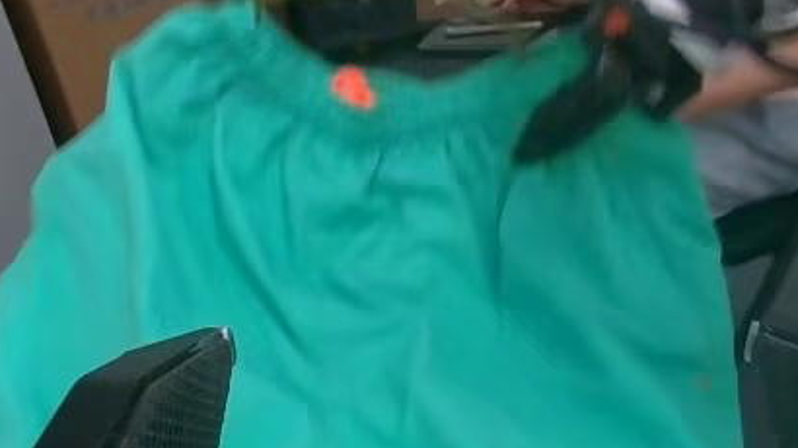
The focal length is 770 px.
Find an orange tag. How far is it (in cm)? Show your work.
Location: (351, 88)
Opposite edges: (341, 68), (362, 109)
Size in the image = sqrt((362 - 341)**2 + (109 - 68)**2) = 46 px
True size ~ 2.6 cm
Distance = focal length * true size / size in the image = 770 * 2.6 / 46 = 43.5 cm
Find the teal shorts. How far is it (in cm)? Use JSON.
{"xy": [481, 406], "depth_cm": 34.6}
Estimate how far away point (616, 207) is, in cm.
37.2
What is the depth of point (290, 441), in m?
0.334
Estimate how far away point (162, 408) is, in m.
0.079
